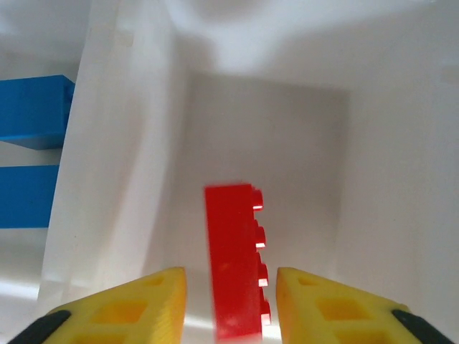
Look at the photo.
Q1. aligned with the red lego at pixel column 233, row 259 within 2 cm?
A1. Yes

